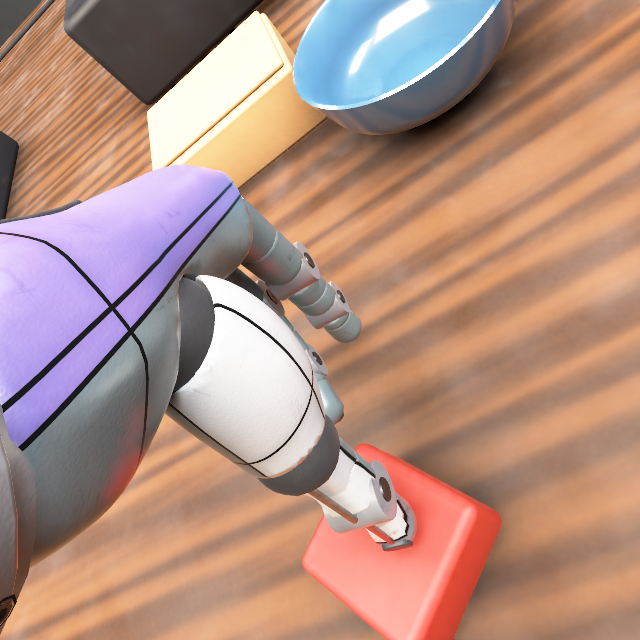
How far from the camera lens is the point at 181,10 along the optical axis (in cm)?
44.9

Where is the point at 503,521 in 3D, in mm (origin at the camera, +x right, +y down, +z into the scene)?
(66, 72, 177)

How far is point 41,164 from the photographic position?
24.92 inches

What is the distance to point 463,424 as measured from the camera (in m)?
0.199

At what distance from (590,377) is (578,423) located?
0.018 metres

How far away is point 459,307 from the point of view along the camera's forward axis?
222mm

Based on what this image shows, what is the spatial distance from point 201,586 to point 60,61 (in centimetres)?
85.9

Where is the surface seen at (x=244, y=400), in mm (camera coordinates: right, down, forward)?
(-14, 15, 94)

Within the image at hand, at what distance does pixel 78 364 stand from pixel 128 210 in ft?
0.126

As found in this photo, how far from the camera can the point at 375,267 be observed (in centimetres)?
25.8

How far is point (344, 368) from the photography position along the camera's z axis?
0.796 feet

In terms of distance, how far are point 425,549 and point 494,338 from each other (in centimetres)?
9.2

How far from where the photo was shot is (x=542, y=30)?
10.29 inches

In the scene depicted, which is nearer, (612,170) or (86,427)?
(86,427)

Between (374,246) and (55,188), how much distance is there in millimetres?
466

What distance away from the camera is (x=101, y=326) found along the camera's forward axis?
0.220 feet

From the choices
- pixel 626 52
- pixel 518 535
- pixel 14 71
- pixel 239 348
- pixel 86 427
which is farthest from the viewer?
pixel 14 71

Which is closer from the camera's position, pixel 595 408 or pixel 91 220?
pixel 91 220

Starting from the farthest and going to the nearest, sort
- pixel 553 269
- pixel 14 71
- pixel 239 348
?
1. pixel 14 71
2. pixel 553 269
3. pixel 239 348

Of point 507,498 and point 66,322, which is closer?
point 66,322

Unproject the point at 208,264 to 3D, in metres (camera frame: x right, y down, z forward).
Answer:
(-0.023, -0.012, 0.103)

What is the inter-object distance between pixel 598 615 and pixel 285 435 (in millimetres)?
125

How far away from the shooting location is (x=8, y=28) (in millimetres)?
2280
